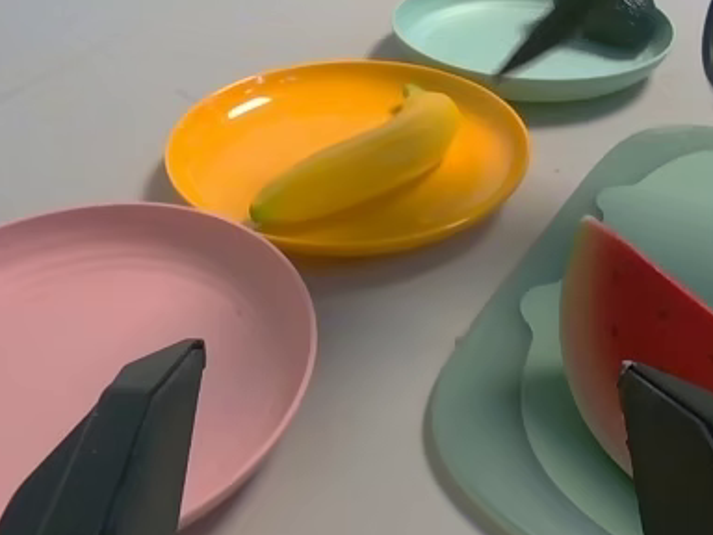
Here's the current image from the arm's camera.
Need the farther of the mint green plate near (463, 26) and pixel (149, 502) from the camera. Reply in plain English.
In this photo, of the mint green plate near (463, 26) and pixel (149, 502), the more distant one is the mint green plate near (463, 26).

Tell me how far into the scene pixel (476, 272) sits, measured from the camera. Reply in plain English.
The range from the camera to pixel (476, 272) is 352 mm.

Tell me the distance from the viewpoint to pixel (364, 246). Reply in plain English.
Relative to the camera, pixel (364, 246) sits at a depth of 344 mm.

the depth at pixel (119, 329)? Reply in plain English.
Seen from the camera, pixel (119, 329) lies at a depth of 327 mm.

